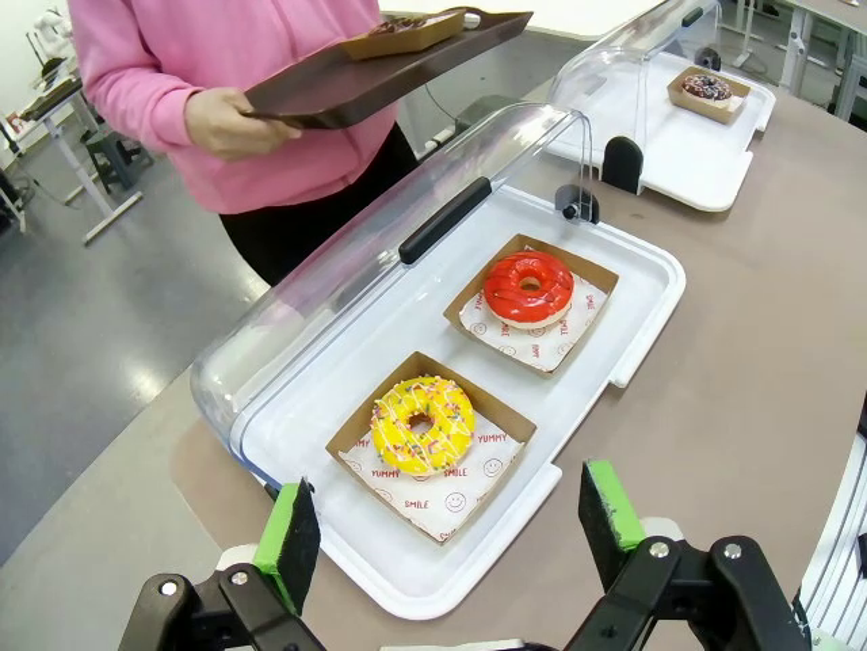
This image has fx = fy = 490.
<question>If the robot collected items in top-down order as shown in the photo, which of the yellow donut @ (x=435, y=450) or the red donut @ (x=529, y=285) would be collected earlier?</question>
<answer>the red donut</answer>
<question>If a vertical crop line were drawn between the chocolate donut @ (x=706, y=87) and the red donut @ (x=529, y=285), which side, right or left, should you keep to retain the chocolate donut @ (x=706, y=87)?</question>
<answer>right</answer>
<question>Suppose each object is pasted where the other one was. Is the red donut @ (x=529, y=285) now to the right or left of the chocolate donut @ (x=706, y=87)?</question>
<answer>right</answer>
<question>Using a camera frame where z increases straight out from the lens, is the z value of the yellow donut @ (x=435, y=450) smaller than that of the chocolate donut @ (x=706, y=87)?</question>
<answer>yes</answer>
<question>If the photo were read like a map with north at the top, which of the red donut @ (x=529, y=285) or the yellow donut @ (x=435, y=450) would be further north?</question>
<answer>the red donut</answer>
